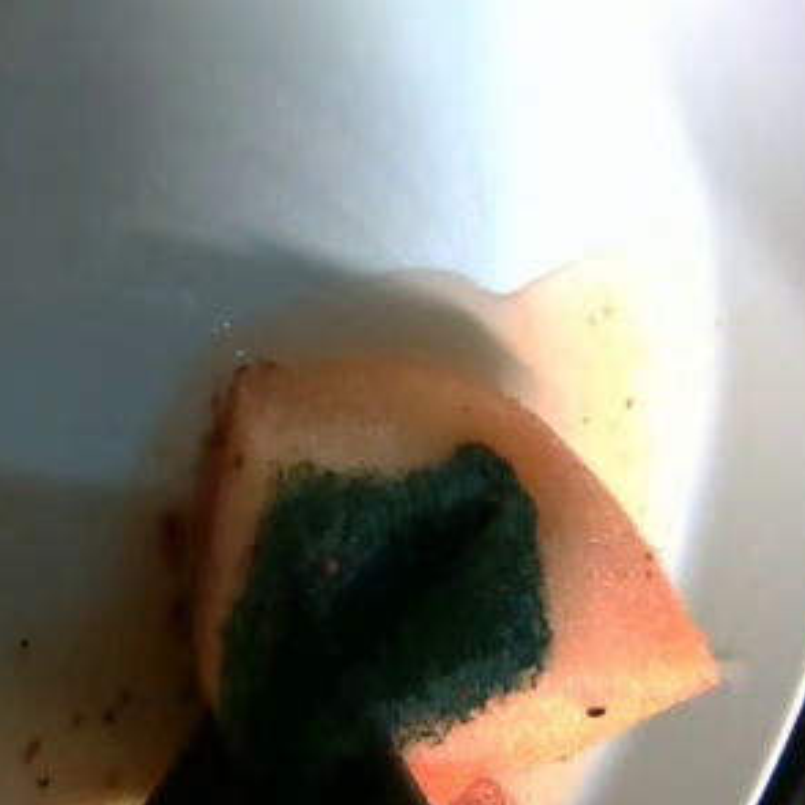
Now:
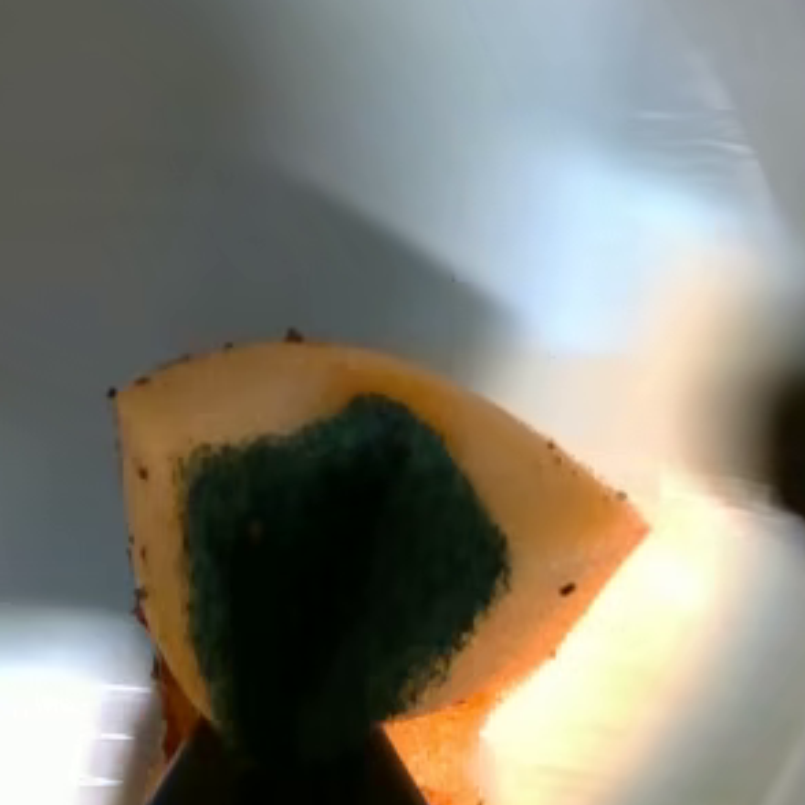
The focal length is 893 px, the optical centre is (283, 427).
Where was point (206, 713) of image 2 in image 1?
on the gripper
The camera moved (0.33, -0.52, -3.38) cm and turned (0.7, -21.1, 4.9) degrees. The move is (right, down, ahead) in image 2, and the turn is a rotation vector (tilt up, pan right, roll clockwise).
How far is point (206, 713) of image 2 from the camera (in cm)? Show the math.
In image 1: it moves with the camera, so can't triangulate
Depth ≈ 8.0 cm
